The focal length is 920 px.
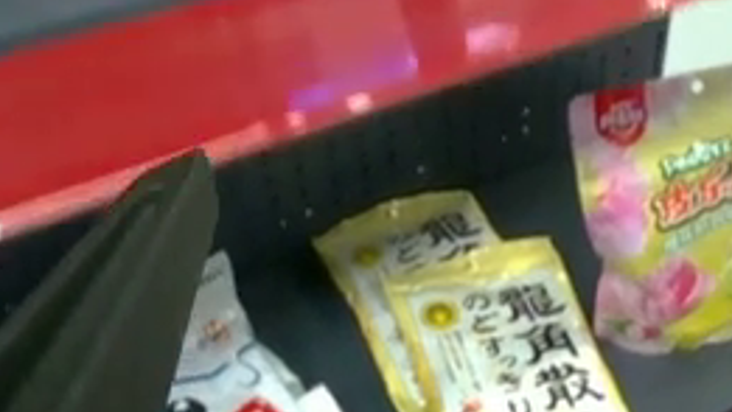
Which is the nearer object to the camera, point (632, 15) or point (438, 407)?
point (632, 15)

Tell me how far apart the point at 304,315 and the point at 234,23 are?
46.7 cm

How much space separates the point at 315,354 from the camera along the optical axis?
0.67 metres

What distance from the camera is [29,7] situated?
9.53 inches

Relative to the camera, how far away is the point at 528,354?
0.62 metres

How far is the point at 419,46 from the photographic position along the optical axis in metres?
0.26

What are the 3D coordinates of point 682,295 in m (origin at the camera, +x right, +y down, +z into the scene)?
(0.214, 0.061, 0.598)

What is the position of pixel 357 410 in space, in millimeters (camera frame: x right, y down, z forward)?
(-4, 140, 627)

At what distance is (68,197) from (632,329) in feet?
1.55

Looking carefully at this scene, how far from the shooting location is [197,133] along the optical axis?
24.7cm

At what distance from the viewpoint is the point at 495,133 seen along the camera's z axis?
748 mm

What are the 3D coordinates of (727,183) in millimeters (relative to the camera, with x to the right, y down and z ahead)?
(233, -14, 567)

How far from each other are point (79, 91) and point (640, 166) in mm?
399

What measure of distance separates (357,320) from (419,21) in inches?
17.50

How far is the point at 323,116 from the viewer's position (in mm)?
256

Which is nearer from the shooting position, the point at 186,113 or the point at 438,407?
the point at 186,113

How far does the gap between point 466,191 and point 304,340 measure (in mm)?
184

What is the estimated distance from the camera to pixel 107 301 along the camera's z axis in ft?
0.34

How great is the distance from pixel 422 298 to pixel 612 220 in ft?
0.52

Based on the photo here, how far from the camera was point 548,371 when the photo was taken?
606 mm
